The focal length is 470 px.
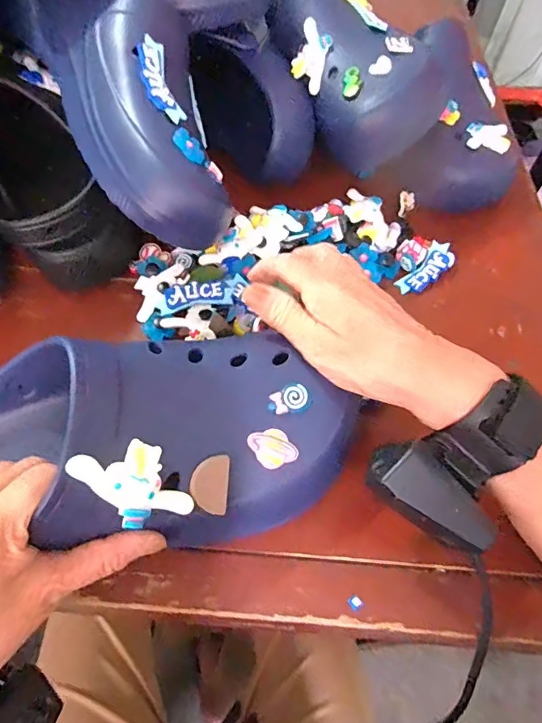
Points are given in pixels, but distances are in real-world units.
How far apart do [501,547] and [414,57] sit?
1.232ft

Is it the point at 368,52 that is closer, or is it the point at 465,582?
the point at 465,582

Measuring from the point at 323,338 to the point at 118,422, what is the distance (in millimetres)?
116

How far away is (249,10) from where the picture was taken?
0.395m

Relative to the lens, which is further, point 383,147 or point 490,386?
point 383,147

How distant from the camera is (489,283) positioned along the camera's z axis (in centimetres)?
41.9

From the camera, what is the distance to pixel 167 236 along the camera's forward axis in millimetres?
340

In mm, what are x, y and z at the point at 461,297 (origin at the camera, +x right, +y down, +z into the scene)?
(165, -56, 407)

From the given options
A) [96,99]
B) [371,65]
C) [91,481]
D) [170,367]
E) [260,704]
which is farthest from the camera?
[260,704]

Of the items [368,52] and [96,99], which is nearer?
[96,99]

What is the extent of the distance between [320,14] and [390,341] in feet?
1.118

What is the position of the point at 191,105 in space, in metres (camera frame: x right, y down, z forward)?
(-0.067, -0.217, 0.398)

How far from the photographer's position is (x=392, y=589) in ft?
0.914

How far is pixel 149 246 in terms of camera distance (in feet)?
1.329

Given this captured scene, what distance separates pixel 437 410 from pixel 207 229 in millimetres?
214

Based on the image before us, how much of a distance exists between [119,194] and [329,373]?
191mm

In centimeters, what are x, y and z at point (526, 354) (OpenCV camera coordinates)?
(20.2, -0.5, 37.4)

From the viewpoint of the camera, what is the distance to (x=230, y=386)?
0.894ft

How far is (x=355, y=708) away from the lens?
1.644ft

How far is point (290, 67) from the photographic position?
1.392ft

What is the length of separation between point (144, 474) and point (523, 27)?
7.929 ft

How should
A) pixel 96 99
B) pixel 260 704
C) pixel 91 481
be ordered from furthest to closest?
1. pixel 260 704
2. pixel 96 99
3. pixel 91 481

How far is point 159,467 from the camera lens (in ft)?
0.781
